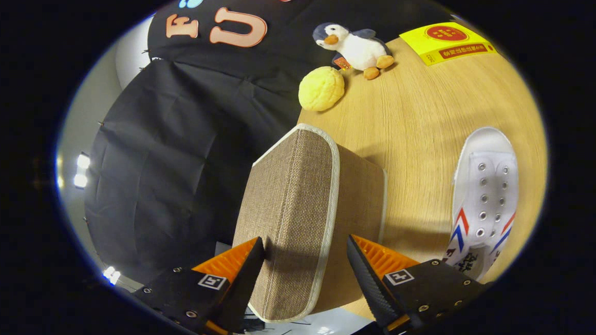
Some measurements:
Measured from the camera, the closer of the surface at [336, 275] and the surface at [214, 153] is the surface at [336, 275].
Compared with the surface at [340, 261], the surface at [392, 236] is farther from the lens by 4.0cm.
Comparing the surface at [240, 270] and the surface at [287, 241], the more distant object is the surface at [287, 241].
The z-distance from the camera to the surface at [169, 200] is 76.4cm.
